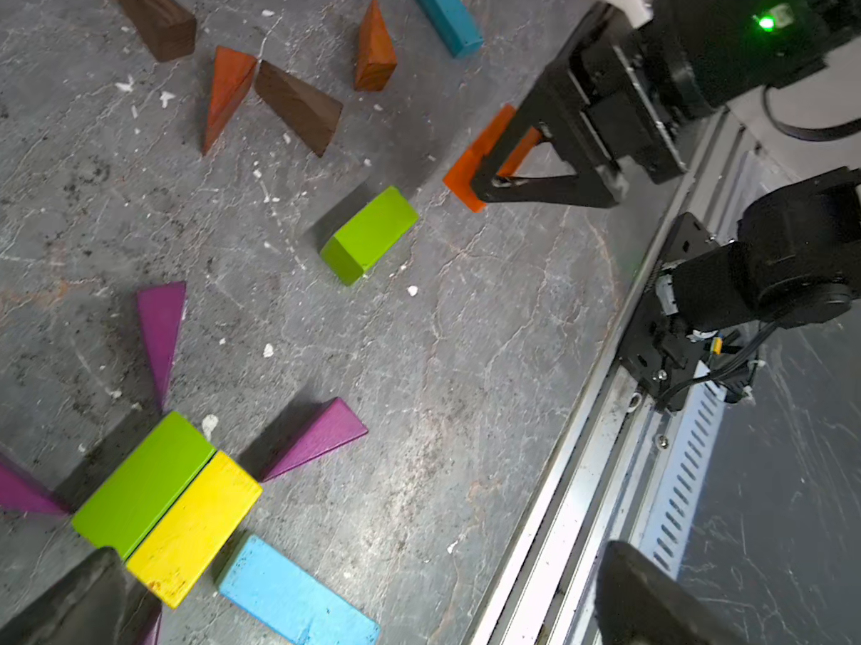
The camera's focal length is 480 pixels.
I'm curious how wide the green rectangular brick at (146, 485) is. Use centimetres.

Looks like 2.9 centimetres.

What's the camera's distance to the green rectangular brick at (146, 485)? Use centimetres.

Roughly 21.7 centimetres from the viewpoint.

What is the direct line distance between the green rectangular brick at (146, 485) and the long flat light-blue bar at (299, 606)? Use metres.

It's about 0.097 metres.

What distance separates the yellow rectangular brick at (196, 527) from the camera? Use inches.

The yellow rectangular brick at (196, 527) sits about 8.7 inches away.

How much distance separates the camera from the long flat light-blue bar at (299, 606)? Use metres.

Around 0.241 metres.

